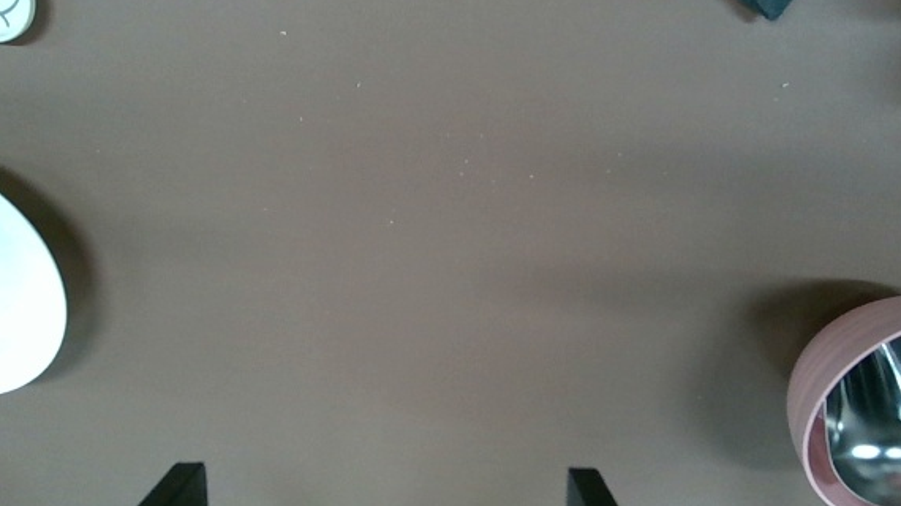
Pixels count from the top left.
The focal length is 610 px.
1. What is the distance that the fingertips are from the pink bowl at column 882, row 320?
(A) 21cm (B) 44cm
B
